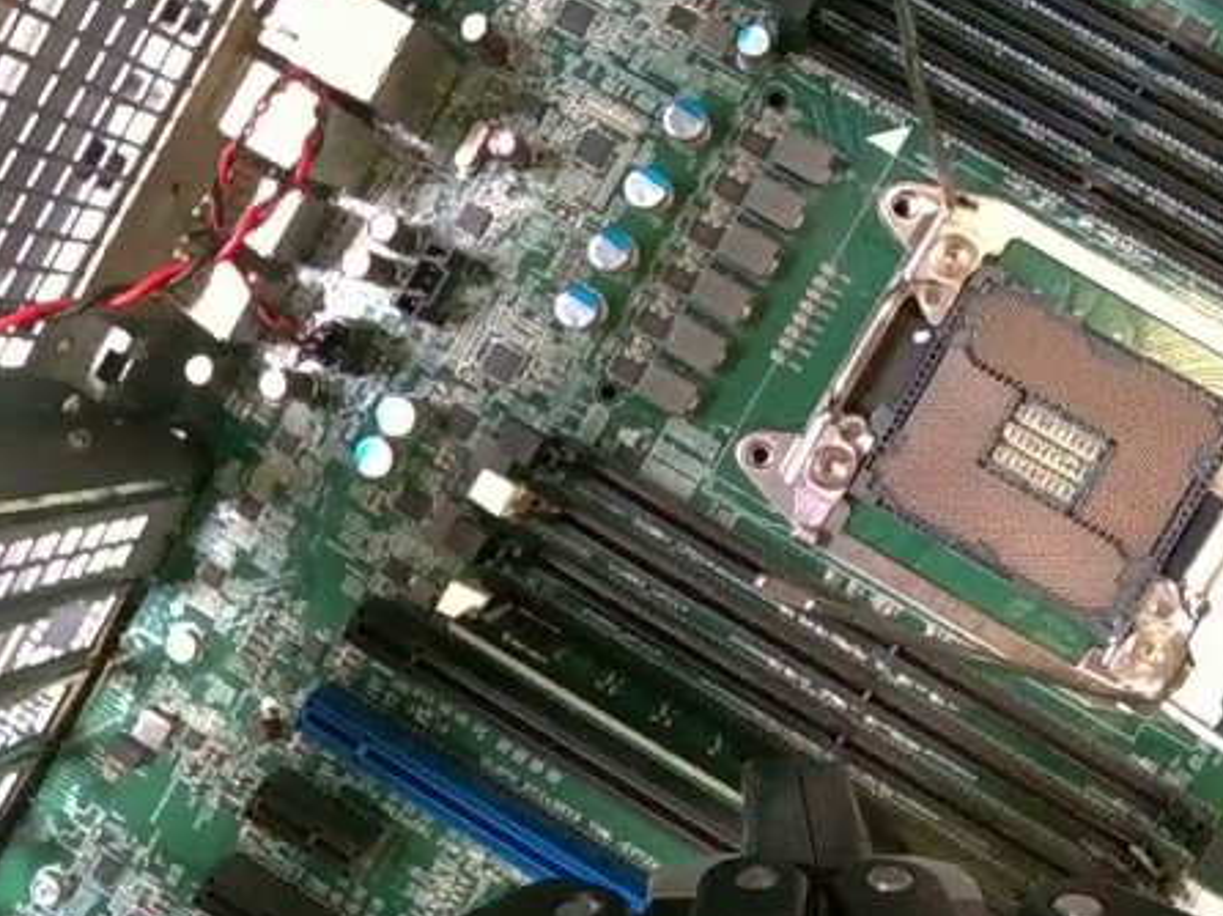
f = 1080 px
From the image, the width of the processor socket at [1043, 451] is estimated at 6 centimeters.
